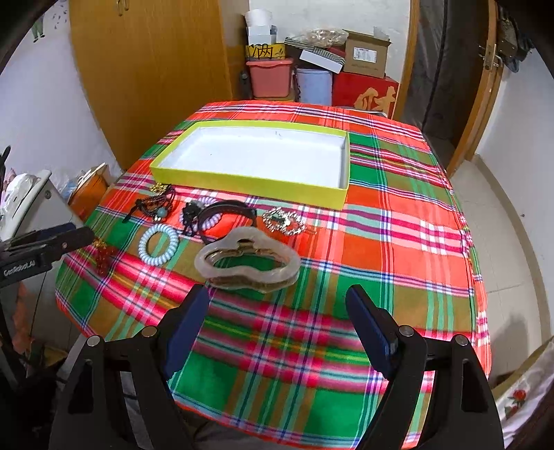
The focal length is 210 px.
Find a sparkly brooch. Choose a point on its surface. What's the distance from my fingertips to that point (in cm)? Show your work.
Where the fingertips would meet: at (277, 291), depth ≈ 12.9 cm
Sparkly brooch: at (282, 218), depth ≈ 23.7 cm
Forward = object depth − fingertip depth = 23.7 − 12.9 = 10.8 cm
Right of the fingertips ≈ 0.7 cm
Down from the fingertips ≈ -5.2 cm
Straight-line distance = √(forward² + right² + down²) = √(10.8² + 0.7² + (-5.2)²) = 12.0 cm
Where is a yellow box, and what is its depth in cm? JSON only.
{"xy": [249, 180], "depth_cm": 24.4}
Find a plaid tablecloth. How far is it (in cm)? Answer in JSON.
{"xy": [398, 249], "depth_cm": 20.7}
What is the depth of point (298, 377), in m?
0.141
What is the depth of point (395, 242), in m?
0.214
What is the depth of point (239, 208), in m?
0.233
